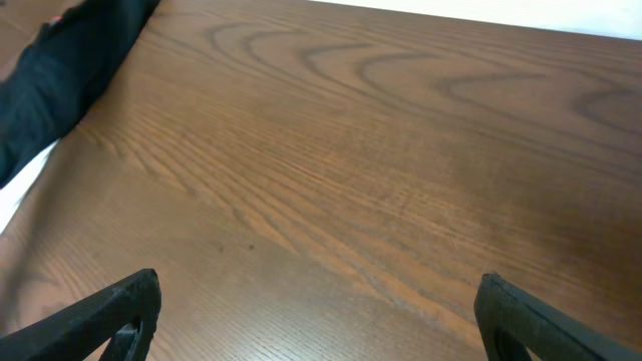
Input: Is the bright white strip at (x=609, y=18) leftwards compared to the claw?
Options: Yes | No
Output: No
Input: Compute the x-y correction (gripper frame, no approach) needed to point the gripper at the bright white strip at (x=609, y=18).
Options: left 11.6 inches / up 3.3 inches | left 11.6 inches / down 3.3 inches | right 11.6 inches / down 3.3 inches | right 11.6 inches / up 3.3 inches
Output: right 11.6 inches / up 3.3 inches
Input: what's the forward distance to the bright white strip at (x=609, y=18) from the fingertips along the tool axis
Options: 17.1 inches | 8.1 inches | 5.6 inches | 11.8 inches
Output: 11.8 inches
